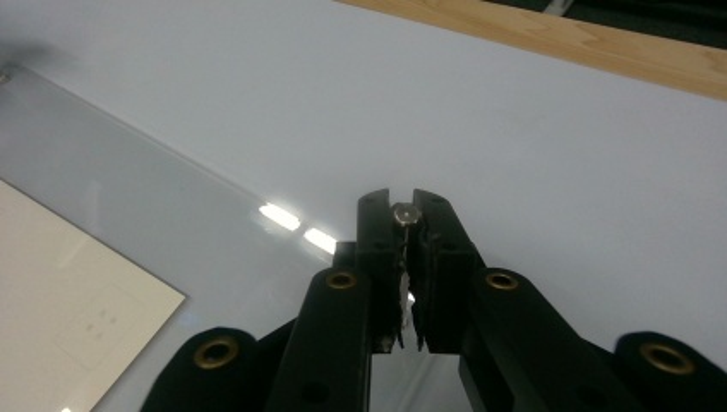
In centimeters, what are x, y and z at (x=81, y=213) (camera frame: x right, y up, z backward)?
(-13.5, -0.4, -17.8)

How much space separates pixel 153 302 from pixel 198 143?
9.0cm

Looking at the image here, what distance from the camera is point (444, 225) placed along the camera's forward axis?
86 millimetres

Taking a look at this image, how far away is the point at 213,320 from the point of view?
0.142 m

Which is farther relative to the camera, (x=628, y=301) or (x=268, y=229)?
(x=268, y=229)

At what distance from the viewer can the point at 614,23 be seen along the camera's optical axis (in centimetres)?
136.5

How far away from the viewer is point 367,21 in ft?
0.863

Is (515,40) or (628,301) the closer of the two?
(628,301)

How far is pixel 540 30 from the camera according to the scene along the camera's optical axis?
275 millimetres

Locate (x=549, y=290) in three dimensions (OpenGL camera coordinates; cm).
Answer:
(7.0, -3.2, -14.0)

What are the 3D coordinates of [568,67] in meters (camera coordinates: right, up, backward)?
(0.120, 0.081, -0.217)

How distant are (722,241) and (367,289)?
160 millimetres

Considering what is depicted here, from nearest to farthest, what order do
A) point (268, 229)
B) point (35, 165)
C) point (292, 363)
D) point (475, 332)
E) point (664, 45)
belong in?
point (292, 363) < point (475, 332) < point (268, 229) < point (35, 165) < point (664, 45)

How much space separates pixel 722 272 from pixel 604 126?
0.082 meters

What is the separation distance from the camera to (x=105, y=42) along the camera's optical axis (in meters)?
0.273

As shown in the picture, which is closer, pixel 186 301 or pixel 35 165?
pixel 186 301

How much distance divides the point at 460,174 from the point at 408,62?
94mm

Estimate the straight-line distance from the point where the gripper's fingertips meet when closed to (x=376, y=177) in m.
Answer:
0.069

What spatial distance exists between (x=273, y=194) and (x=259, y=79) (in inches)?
3.69

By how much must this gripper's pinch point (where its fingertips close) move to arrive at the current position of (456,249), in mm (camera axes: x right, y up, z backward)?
(11, -3, 36)

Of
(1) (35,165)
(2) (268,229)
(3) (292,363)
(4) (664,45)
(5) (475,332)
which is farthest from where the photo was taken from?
(4) (664,45)

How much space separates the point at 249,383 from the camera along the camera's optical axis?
5.5 cm

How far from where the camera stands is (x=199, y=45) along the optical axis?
0.855ft

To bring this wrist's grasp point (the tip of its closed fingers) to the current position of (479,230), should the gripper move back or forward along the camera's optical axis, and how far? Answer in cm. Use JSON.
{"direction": "forward", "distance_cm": 4.5}

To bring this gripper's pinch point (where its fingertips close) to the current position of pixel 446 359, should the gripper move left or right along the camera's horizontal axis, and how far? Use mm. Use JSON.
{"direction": "right", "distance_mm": 20}

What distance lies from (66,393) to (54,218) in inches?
3.44

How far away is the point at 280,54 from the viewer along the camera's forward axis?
0.809 feet
